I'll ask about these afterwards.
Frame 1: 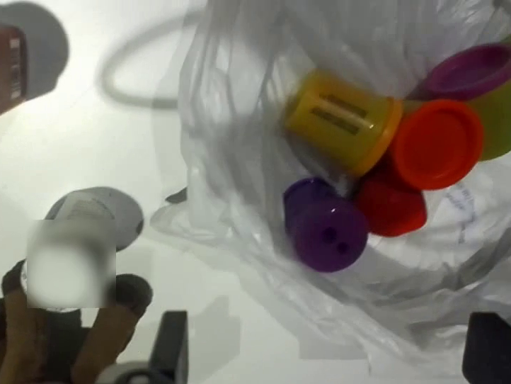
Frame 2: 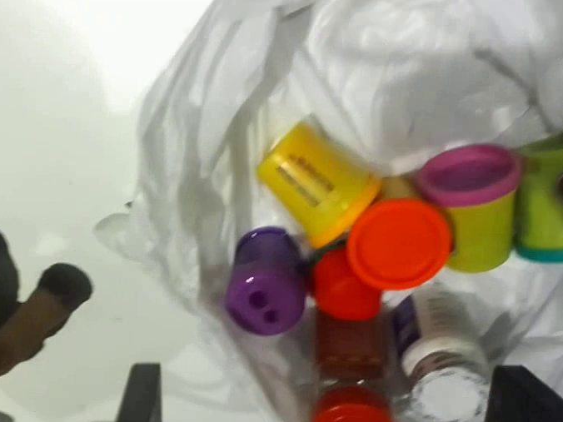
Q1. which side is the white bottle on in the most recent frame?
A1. Right

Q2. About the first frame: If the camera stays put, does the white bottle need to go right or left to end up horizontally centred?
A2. Right

